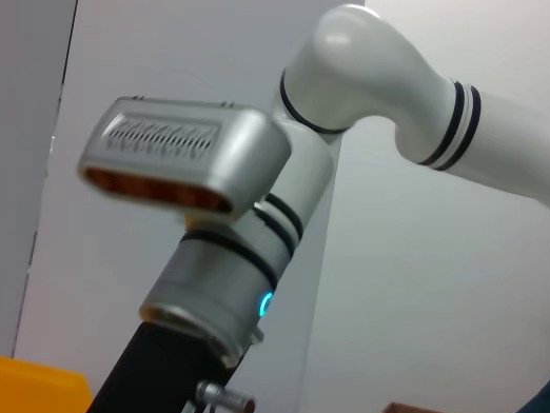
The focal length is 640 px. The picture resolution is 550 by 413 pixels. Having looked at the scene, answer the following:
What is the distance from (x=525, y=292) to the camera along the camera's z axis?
281.0cm

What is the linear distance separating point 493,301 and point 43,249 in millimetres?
2327

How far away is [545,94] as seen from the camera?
2.63 meters

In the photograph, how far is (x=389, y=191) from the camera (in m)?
2.74

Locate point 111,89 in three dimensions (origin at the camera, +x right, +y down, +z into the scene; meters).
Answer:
(-0.230, -0.165, 0.899)

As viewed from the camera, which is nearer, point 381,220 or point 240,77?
point 240,77

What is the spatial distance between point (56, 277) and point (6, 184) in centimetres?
15.1

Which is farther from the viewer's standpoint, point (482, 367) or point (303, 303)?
point (482, 367)

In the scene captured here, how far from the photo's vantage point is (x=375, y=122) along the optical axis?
2736mm

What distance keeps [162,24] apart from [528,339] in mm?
2416

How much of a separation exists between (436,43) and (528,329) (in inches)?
49.96

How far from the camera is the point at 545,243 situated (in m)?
2.79

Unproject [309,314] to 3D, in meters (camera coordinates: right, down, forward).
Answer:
(0.048, 0.151, 0.896)

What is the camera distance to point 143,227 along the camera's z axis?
0.89m

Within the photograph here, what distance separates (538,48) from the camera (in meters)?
2.64

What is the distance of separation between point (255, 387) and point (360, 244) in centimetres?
190.9

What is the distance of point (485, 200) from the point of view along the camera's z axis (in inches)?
109.02

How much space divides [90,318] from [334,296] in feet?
6.43

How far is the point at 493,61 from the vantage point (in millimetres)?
2624

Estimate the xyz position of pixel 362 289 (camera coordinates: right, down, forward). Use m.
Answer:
(0.375, 0.354, 2.755)
